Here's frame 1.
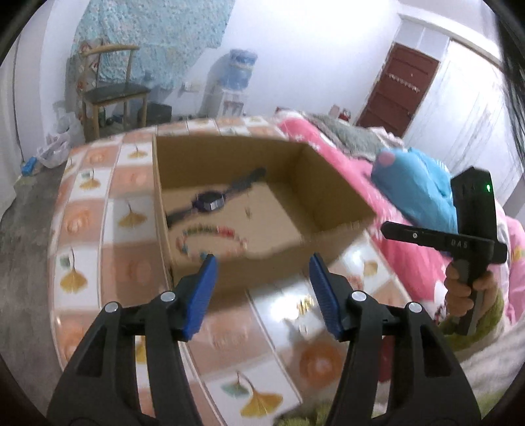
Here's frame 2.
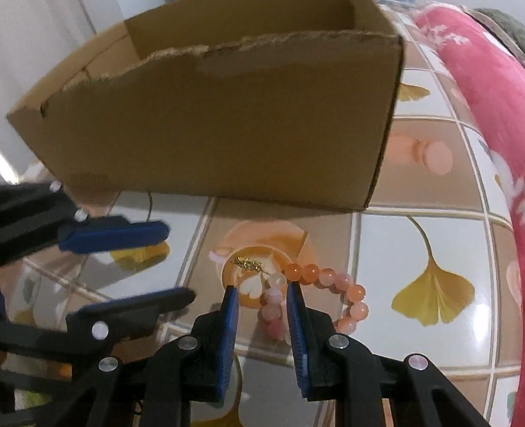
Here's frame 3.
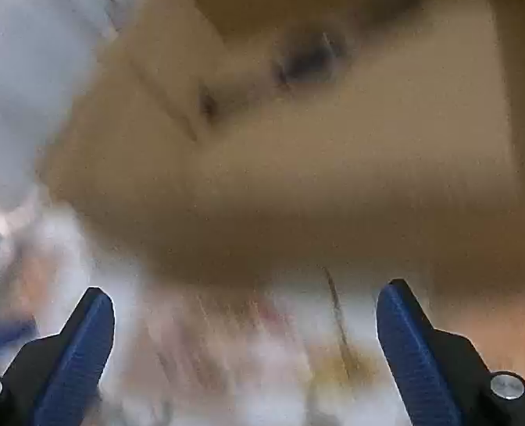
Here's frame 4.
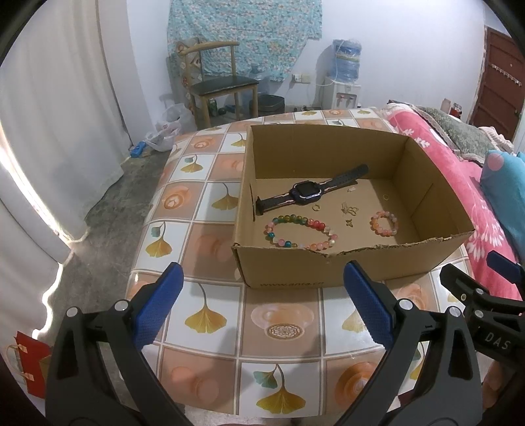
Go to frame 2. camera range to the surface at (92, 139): 152 millimetres
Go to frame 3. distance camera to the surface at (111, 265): 355 millimetres
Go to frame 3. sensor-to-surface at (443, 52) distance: 291 millimetres
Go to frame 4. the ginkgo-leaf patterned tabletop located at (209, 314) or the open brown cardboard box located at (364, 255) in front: The open brown cardboard box
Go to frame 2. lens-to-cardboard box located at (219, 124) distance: 126 millimetres
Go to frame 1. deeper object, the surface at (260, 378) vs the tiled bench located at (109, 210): The tiled bench located at (109, 210)
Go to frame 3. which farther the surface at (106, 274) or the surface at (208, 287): The surface at (106, 274)
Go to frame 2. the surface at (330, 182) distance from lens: 147 millimetres
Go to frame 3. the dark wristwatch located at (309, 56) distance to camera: 331 millimetres
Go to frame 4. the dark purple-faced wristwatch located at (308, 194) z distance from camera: 324 millimetres
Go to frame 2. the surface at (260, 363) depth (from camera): 121 millimetres
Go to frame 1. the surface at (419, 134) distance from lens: 1907 millimetres
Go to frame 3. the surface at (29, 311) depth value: 376 millimetres
